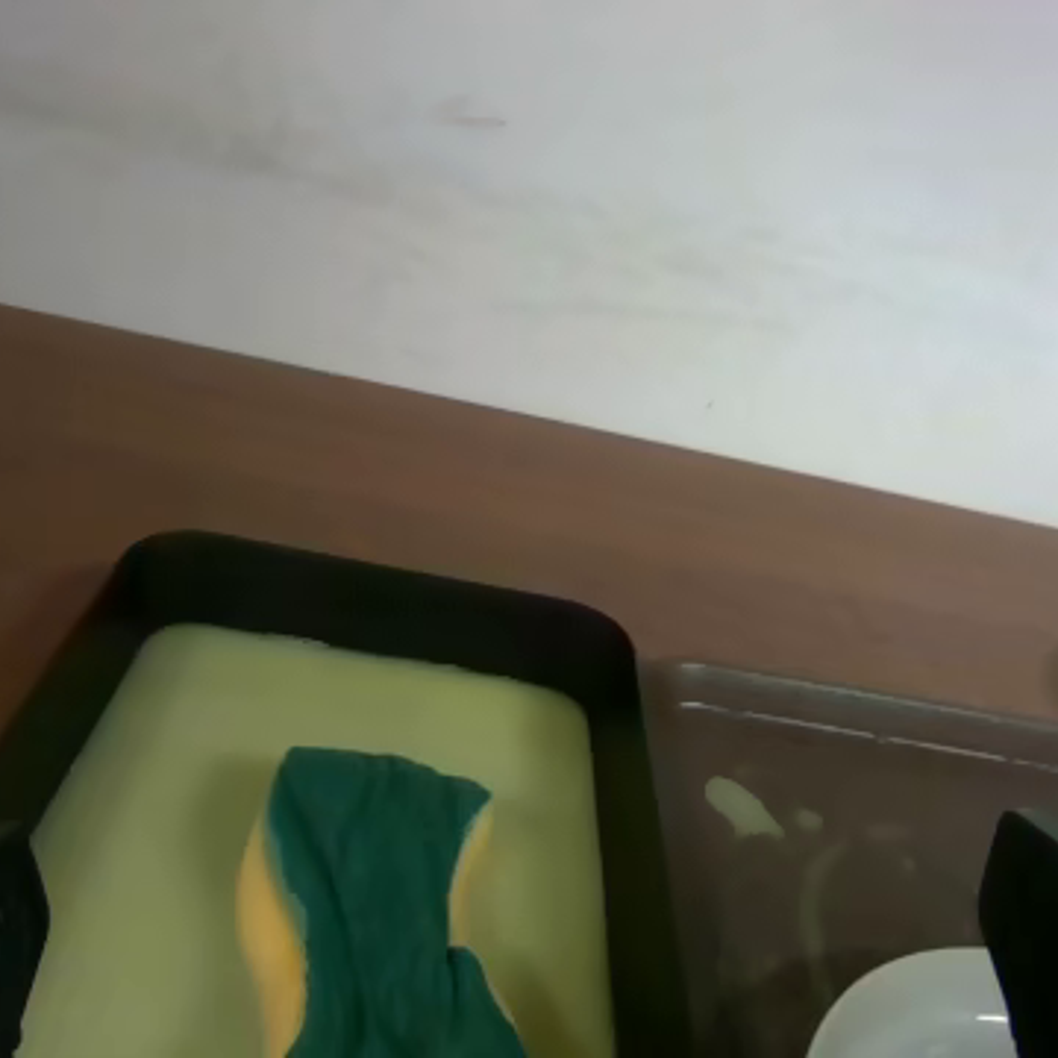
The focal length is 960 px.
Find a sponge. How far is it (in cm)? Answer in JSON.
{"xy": [371, 836], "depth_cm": 26.8}
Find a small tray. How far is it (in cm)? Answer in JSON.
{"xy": [886, 777], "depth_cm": 39.0}
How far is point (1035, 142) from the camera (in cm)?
54.3
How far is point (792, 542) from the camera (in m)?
0.564
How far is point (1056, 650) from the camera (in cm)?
52.2
